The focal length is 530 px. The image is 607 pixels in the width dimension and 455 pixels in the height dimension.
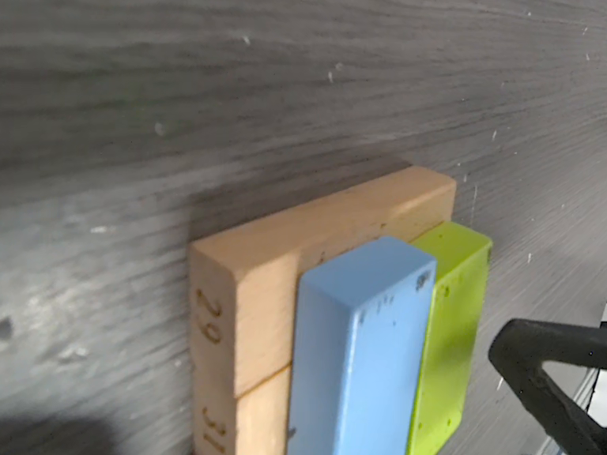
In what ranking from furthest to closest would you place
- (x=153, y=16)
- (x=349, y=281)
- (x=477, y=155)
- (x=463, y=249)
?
1. (x=477, y=155)
2. (x=463, y=249)
3. (x=349, y=281)
4. (x=153, y=16)

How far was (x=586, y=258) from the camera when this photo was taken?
375 millimetres

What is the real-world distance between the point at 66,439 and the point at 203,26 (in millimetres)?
67

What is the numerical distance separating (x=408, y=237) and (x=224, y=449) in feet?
0.20

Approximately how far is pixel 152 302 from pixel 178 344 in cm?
1.2

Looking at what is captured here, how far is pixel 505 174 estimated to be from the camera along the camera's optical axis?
20.4cm

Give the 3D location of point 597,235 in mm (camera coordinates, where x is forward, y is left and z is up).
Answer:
(380, -228, -6)

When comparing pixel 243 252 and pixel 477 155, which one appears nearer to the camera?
pixel 243 252

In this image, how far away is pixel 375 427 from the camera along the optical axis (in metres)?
0.12

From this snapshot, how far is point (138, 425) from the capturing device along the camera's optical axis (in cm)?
10.9

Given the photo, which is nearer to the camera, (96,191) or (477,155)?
(96,191)

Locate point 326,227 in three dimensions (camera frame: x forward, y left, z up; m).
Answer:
(0.113, -0.006, 0.000)

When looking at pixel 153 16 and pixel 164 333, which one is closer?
pixel 153 16

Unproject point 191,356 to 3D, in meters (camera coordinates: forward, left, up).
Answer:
(0.112, 0.021, -0.024)

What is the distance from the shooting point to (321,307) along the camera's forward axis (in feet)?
0.33

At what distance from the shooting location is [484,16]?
15.2 cm

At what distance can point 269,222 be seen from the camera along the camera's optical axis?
4.45 inches

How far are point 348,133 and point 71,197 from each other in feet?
0.21

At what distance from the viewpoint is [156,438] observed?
113mm

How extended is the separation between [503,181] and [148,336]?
0.15 meters

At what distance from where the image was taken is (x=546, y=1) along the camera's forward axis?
180 mm

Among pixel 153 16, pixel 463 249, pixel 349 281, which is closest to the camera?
pixel 153 16
